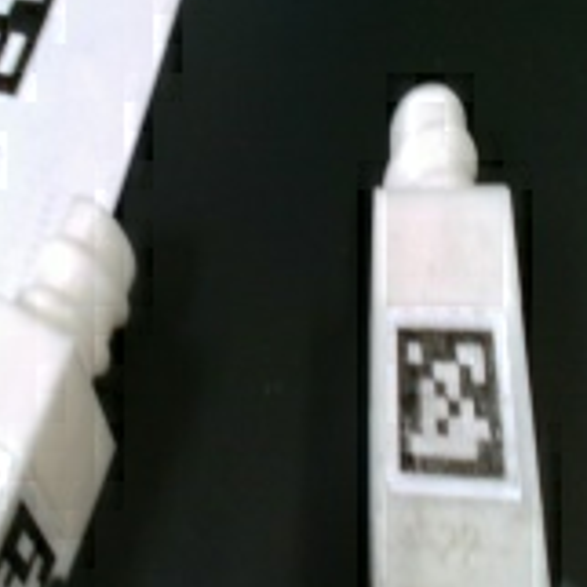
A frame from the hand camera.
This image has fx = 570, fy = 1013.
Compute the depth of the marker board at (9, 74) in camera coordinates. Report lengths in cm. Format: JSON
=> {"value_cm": 21.1}
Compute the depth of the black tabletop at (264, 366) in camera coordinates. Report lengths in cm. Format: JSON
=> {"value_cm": 16.2}
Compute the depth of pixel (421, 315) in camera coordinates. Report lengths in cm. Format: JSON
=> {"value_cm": 12.7}
